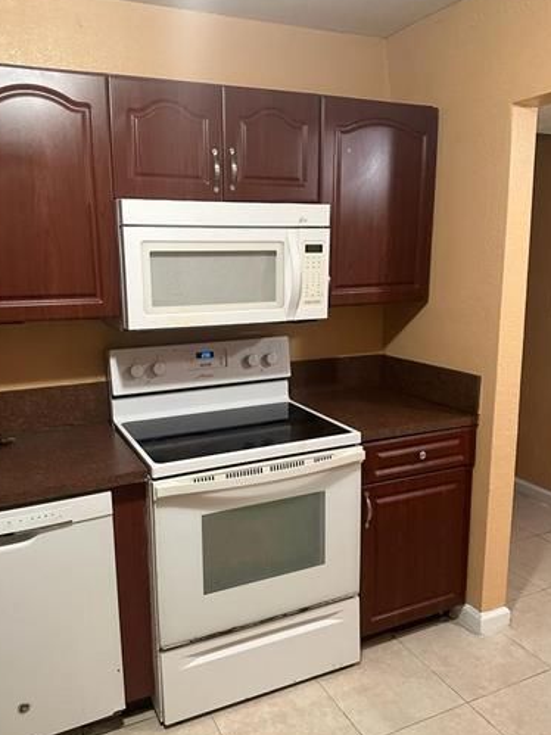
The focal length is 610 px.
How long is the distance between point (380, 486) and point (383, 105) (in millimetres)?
1401

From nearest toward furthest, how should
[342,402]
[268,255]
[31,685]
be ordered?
[31,685] → [268,255] → [342,402]

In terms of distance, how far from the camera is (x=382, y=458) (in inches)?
86.1

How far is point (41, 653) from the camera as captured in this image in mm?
1754

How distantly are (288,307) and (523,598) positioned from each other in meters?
1.70

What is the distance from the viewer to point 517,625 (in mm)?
2498

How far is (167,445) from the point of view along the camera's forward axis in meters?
2.00

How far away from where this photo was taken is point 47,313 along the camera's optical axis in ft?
6.29

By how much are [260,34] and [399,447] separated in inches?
65.9

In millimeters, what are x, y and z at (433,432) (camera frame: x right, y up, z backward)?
(586, -240, -2275)

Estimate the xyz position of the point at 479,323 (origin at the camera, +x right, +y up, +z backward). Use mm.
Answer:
(764, 165, -2306)

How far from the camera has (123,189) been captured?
6.32 feet

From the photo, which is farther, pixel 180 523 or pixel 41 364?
pixel 41 364

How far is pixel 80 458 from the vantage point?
1.90 meters

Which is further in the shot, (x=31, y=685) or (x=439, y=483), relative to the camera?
(x=439, y=483)

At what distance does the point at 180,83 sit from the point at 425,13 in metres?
1.05

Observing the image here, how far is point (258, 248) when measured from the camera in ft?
6.76

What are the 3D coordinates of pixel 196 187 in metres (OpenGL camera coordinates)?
(-0.26, 0.59, -2.02)

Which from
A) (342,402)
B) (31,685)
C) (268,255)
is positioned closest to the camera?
(31,685)

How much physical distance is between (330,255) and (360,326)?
2.02 ft

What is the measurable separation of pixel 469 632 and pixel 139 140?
7.27ft

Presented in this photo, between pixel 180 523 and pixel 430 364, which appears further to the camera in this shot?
pixel 430 364

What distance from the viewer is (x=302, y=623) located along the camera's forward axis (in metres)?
2.12
